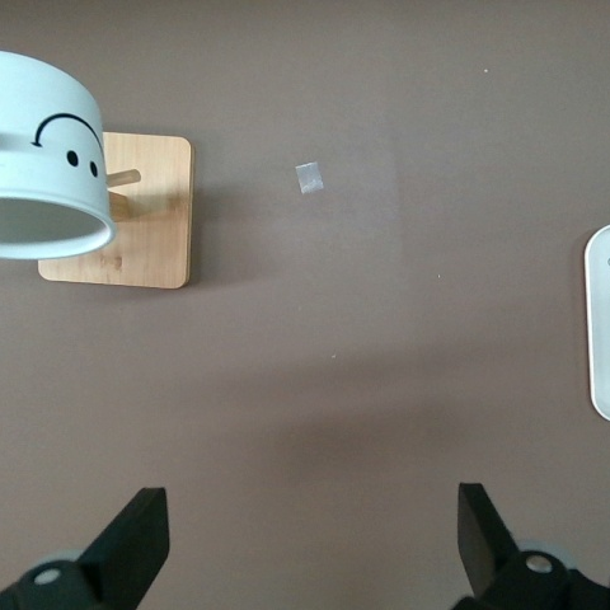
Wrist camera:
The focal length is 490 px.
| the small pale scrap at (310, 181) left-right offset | 29mm to the left |
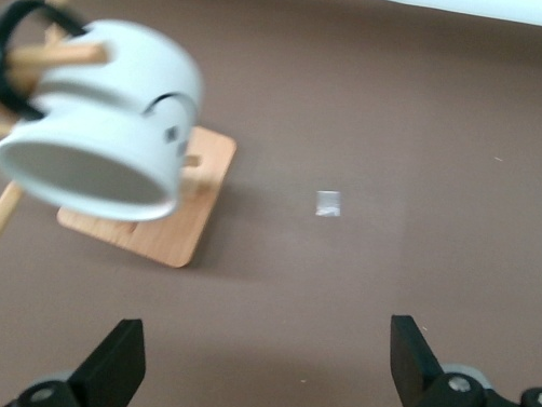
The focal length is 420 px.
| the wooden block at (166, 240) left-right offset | 134mm to the left |
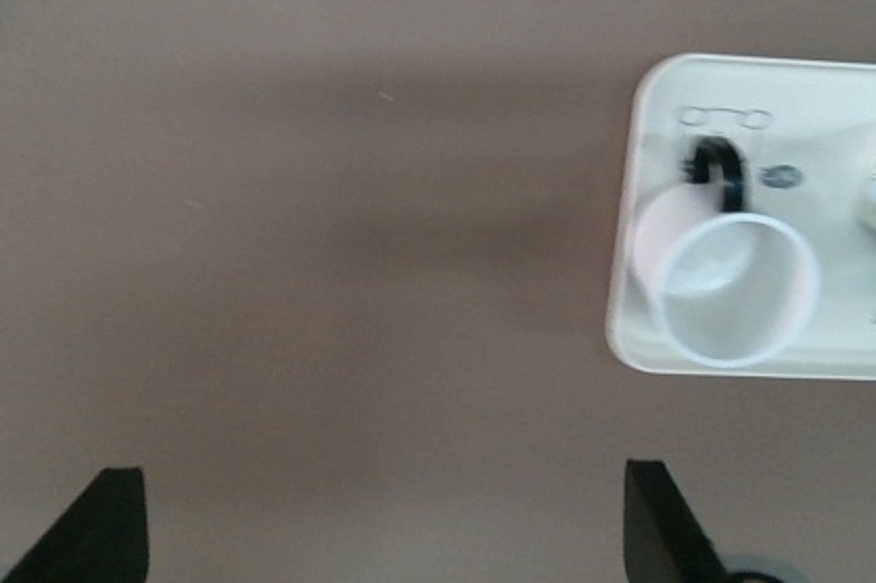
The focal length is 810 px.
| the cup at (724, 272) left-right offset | 201mm to the right |
